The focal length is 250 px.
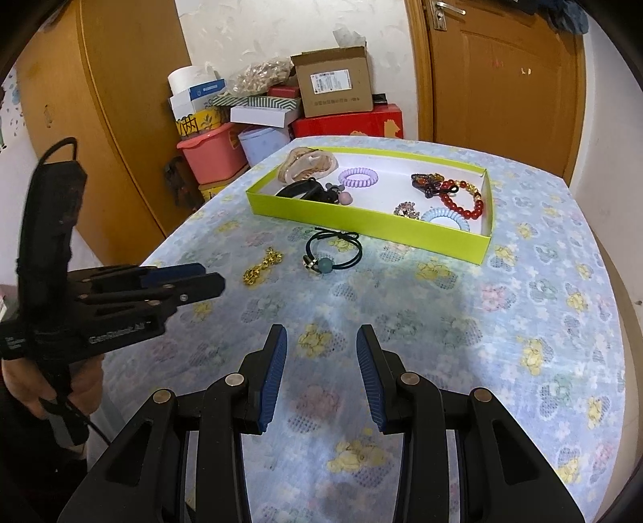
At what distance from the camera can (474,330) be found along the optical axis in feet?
0.505

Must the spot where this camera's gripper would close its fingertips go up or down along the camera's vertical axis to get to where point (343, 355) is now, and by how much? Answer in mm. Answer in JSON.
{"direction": "down", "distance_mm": 23}

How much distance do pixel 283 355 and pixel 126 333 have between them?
0.276 ft

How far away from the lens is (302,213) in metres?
0.266

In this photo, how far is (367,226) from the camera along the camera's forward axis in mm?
233

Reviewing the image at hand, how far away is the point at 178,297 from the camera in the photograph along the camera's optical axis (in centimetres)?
14.7

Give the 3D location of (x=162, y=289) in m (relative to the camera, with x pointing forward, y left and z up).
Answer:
(0.135, 0.101, -0.013)

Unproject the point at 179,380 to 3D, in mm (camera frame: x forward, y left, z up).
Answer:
(166, 117, -92)

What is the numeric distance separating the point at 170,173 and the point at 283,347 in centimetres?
93.7

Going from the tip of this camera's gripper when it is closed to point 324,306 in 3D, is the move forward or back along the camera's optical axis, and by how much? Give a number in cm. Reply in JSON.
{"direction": "forward", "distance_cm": 6.7}

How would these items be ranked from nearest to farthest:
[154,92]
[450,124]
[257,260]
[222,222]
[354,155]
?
[257,260] → [222,222] → [354,155] → [154,92] → [450,124]

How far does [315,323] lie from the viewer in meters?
0.186

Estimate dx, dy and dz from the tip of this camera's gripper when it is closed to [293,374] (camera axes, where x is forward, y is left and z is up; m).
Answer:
(0.031, 0.020, -0.036)

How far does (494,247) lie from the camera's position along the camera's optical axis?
0.663 feet

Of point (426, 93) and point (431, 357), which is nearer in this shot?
point (431, 357)

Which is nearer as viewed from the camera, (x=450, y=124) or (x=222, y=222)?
(x=222, y=222)

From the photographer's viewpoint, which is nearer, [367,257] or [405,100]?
[367,257]

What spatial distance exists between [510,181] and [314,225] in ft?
1.025

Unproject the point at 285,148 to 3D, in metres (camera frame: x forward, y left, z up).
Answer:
(0.488, 0.075, 0.262)

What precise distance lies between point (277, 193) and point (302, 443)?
30.7 centimetres

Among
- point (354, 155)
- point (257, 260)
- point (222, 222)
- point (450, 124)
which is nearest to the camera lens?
point (257, 260)

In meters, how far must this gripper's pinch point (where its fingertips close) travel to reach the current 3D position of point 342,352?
0.045

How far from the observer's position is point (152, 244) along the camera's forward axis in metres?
0.762

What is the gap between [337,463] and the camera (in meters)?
0.114

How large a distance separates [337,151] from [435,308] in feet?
0.927

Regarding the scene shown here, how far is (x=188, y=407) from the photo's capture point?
0.064 m
